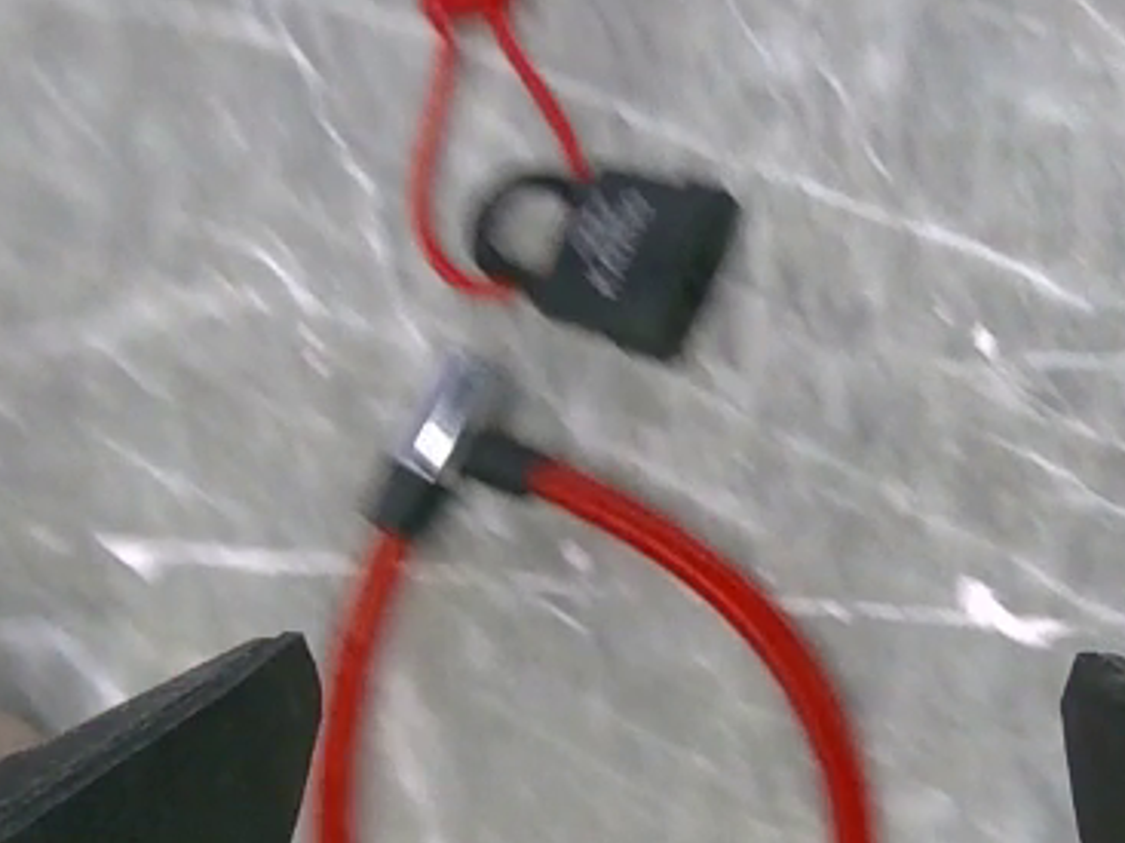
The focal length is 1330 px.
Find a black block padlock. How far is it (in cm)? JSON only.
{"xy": [620, 286], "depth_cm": 40.6}
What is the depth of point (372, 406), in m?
0.449
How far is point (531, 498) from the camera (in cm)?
41.6
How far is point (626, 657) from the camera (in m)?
0.409
